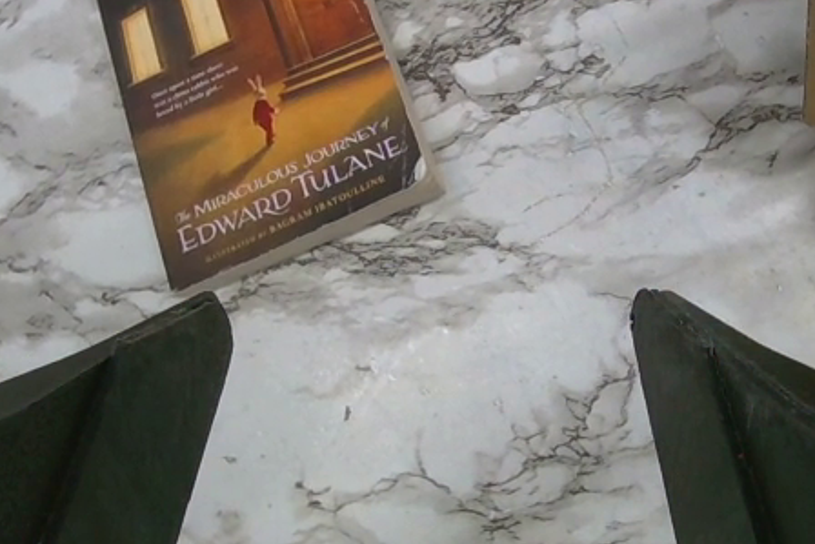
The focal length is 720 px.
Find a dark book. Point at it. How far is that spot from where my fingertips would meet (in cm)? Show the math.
Where the fingertips would meet: at (430, 307), depth ≈ 14.9 cm
Dark book: at (279, 137), depth ≈ 31.3 cm
Ahead = object depth − fingertip depth = 31.3 − 14.9 = 16.4 cm
Right of the fingertips ≈ -7.4 cm
Down from the fingertips ≈ -5.4 cm
Total distance = √(ahead² + right² + down²) = √(16.4² + (-7.4)² + (-5.4)²) = 18.8 cm
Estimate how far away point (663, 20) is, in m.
0.32
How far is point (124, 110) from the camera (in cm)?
33.6
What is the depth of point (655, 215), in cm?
29.8
